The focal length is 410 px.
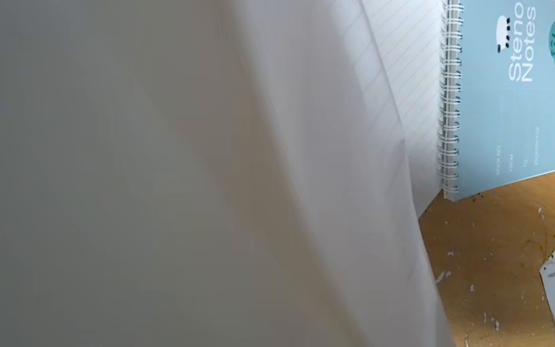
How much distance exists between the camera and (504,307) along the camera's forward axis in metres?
0.357

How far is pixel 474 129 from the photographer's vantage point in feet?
0.943

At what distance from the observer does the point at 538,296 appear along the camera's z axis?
385 millimetres

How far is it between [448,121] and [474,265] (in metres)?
0.127

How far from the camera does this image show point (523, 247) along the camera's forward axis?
0.359m

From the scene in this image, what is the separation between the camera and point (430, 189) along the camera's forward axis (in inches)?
11.13

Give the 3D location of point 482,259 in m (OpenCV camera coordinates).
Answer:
(0.178, 0.071, 0.328)

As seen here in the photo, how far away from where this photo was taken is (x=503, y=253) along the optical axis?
0.343 meters

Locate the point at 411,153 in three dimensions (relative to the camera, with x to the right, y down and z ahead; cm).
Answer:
(9.2, -1.3, 26.6)

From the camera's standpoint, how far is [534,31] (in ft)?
0.994

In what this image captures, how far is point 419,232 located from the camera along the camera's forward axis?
0.271 m

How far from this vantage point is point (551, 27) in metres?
0.314

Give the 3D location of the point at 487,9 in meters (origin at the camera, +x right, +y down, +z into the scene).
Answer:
(0.155, -0.114, 0.270)
